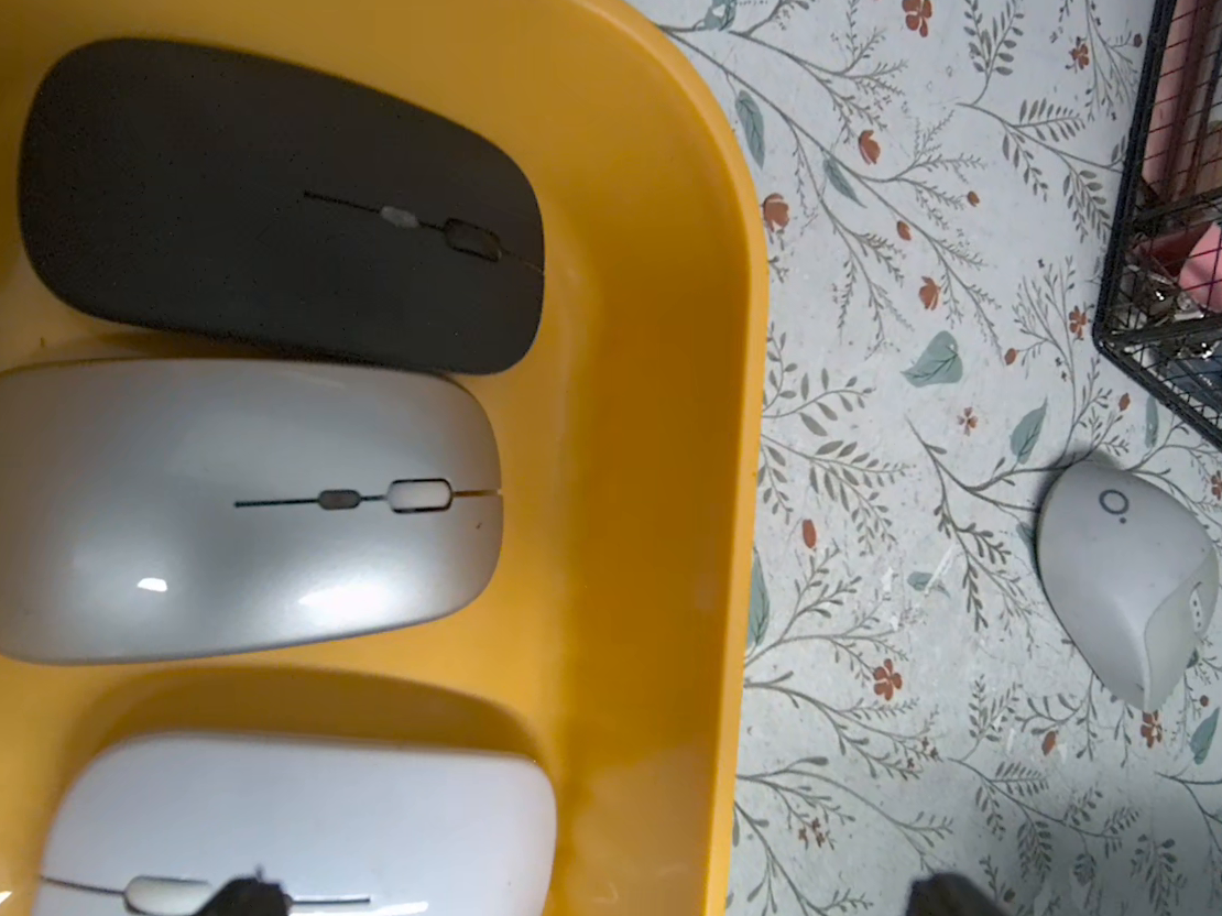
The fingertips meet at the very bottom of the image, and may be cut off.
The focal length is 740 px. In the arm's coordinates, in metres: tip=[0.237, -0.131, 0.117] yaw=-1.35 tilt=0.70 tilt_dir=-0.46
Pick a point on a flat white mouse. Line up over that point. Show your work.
Flat white mouse: pixel (331, 840)
Spot straight below the gripper: (420, 757)
Offset right in the image: about -0.018 m
Offset up in the image: about -0.013 m
Image right, in the arm's axes = (cos(yaw), sin(yaw)) = (cos(-1.35), sin(-1.35)) = (0.219, -0.976)
Image up, in the arm's axes = (-sin(yaw), cos(yaw)) = (0.976, 0.219)
Move = offset right * image right + offset up * image up = -0.018 * (0.219, -0.976) + (-0.013) * (0.976, 0.219) = (-0.017, 0.015) m
New position = tip + move = (0.237, -0.131) + (-0.017, 0.015) = (0.220, -0.116) m
Length of the move = sqrt((-0.017)^2 + 0.015^2) = 0.023 m
Lined up to begin with (within 0.02 m)? 0.023 >= 0.02, so no
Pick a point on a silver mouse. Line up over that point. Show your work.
Silver mouse: pixel (216, 508)
Spot straight below the gripper: (420, 757)
Offset right in the image: about -0.041 m
Offset up in the image: about 0.051 m
Image right, in the arm's axes = (cos(yaw), sin(yaw)) = (cos(-1.35), sin(-1.35)) = (0.219, -0.976)
Image up, in the arm's axes = (-sin(yaw), cos(yaw)) = (0.976, 0.219)
Move = offset right * image right + offset up * image up = -0.041 * (0.219, -0.976) + 0.051 * (0.976, 0.219) = (0.041, 0.051) m
New position = tip + move = (0.237, -0.131) + (0.041, 0.051) = (0.278, -0.080) m
Length of the move = sqrt(0.041^2 + 0.051^2) = 0.065 m
Lined up to begin with (within 0.02 m)? 0.065 >= 0.02, so no
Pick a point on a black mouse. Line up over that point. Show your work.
Black mouse: pixel (272, 199)
Spot straight below the gripper: (420, 757)
Offset right in the image: about -0.032 m
Offset up in the image: about 0.111 m
Image right, in the arm's axes = (cos(yaw), sin(yaw)) = (cos(-1.35), sin(-1.35)) = (0.219, -0.976)
Image up, in the arm's axes = (-sin(yaw), cos(yaw)) = (0.976, 0.219)
Move = offset right * image right + offset up * image up = -0.032 * (0.219, -0.976) + 0.111 * (0.976, 0.219) = (0.101, 0.056) m
New position = tip + move = (0.237, -0.131) + (0.101, 0.056) = (0.338, -0.075) m
Length of the move = sqrt(0.101^2 + 0.056^2) = 0.115 m
Lined up to begin with (within 0.02 m)? 0.115 >= 0.02, so no
